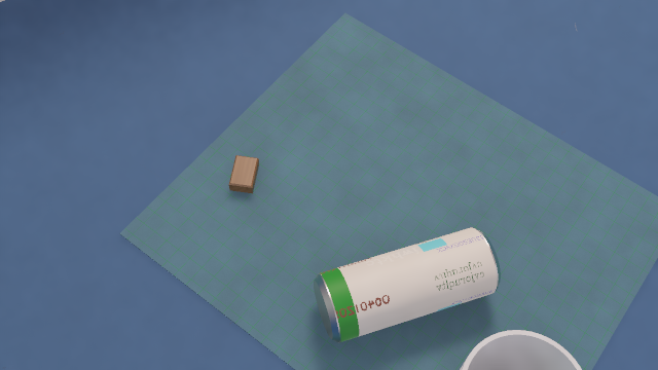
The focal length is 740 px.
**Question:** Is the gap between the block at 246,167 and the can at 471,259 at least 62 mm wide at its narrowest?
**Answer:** Yes

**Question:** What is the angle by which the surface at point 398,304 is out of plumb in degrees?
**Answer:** 42 degrees

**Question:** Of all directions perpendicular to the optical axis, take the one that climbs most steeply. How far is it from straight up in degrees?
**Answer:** 60 degrees

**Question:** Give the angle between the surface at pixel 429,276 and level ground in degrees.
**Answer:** 20 degrees

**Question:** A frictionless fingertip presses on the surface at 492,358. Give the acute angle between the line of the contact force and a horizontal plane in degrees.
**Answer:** 2 degrees

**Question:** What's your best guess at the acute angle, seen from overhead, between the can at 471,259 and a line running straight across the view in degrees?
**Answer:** 19 degrees

